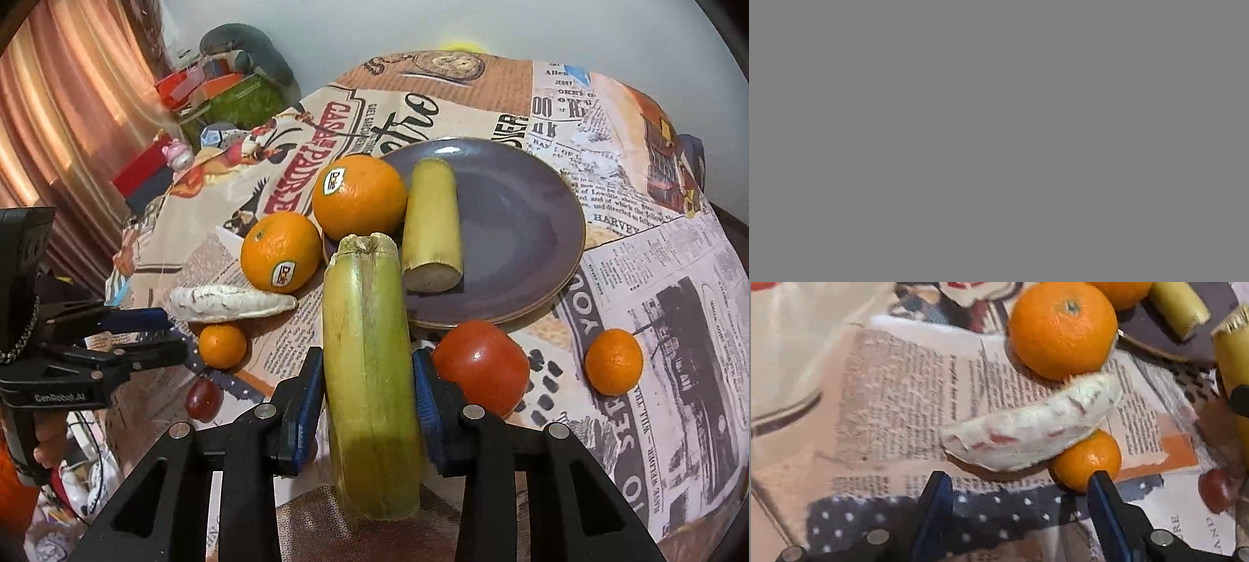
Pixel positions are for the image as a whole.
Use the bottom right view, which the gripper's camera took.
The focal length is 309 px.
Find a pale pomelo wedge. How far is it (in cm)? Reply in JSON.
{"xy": [1031, 423], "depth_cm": 12.2}
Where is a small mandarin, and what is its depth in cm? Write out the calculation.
Pixel: (1089, 460)
Opposite edges: (1060, 484), (1118, 446)
Span in pixels = √((1118 - 1060)² + (484 - 446)²) = 69 px
Real span ≈ 3.3 cm
Distance from the camera = focal length × real span / span in pixels = 309 × 3.3 / 69 = 14.8 cm
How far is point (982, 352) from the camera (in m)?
0.186
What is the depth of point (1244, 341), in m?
0.136
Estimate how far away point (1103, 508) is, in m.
0.090
